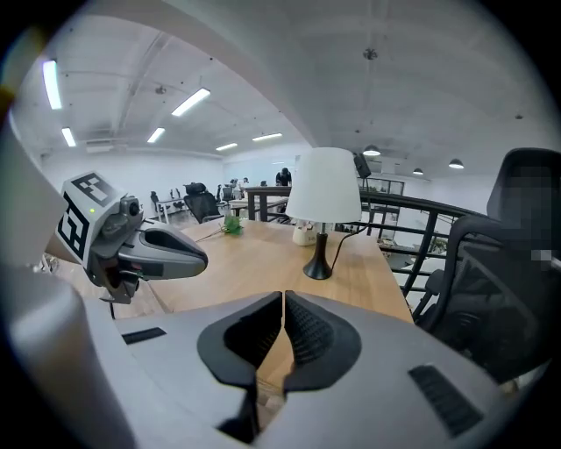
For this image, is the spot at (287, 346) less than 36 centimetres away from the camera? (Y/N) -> Y.
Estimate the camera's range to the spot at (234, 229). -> Approx. 78.4 centimetres.
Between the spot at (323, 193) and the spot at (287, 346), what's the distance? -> Approx. 33.5 centimetres.
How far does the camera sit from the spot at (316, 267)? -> Approx. 42.1 centimetres.
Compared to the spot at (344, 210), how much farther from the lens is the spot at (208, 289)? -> Approx. 6.8 centimetres.
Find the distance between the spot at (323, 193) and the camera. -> Approx. 29.1 centimetres.
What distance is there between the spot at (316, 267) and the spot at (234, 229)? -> Approx. 55.3 centimetres.
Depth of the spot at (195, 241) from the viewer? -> Approx. 67.9 centimetres.
